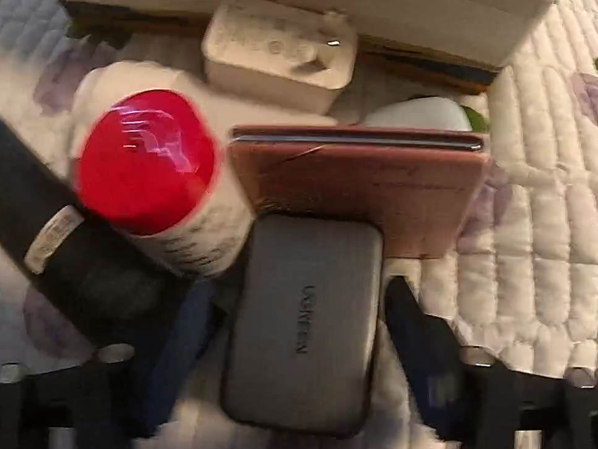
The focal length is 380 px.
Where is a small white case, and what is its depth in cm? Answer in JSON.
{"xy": [264, 50], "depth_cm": 11.7}
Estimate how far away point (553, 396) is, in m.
0.061
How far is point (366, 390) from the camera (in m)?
0.090
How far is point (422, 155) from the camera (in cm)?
8.8
